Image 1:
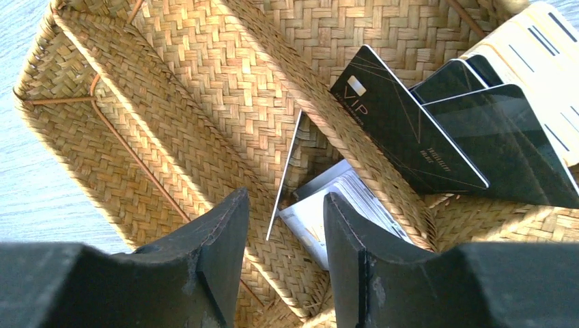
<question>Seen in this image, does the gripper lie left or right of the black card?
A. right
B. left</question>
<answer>B</answer>
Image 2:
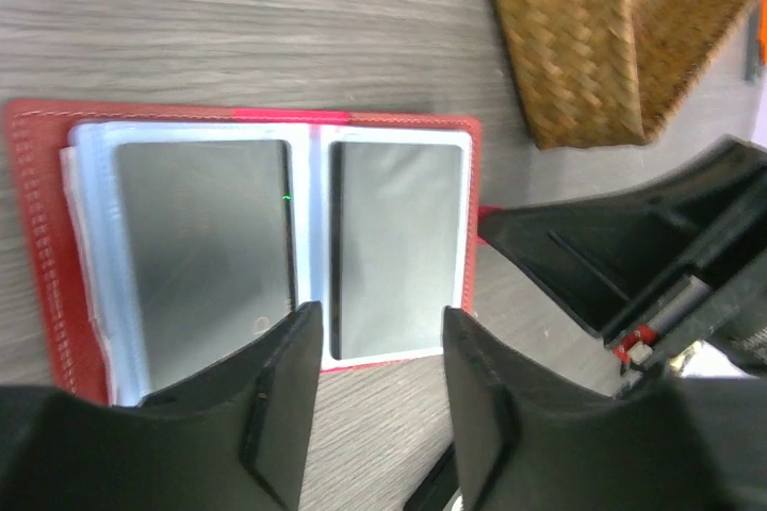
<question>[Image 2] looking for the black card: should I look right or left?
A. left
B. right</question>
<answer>A</answer>
